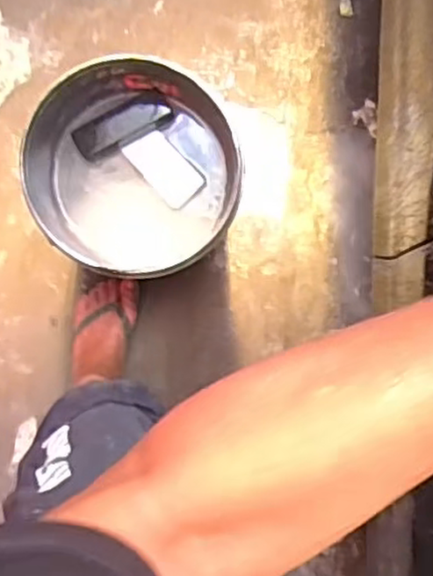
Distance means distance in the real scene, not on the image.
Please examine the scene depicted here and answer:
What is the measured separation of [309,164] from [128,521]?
1.072 metres

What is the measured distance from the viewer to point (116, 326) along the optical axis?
118.6 cm

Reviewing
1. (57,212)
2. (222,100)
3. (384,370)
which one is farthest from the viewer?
(222,100)

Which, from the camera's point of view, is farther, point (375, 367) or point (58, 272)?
point (58, 272)

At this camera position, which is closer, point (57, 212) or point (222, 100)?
point (57, 212)

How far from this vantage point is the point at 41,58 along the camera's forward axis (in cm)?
124.3

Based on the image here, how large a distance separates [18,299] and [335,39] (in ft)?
2.376

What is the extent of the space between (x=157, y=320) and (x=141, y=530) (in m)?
1.039

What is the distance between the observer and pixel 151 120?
1.076 meters

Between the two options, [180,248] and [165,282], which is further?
[165,282]

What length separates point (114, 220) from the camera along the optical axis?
1.057 m

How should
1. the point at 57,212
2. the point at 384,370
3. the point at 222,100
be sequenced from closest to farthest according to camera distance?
the point at 384,370
the point at 57,212
the point at 222,100

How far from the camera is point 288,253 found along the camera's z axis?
1.251m

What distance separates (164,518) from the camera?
9.71 inches

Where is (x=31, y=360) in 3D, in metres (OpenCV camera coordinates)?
(-0.324, 0.126, 1.260)

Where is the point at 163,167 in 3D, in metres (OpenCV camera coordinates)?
(-0.079, -0.184, 1.068)

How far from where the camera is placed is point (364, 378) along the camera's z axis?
25.3 cm

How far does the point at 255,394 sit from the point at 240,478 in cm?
3.1

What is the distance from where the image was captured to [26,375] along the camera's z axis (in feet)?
4.128

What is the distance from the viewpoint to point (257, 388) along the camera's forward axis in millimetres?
265

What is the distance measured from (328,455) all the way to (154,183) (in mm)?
858

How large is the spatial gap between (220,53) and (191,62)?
2.21 inches

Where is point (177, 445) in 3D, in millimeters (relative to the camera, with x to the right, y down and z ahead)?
(-14, 59, 266)
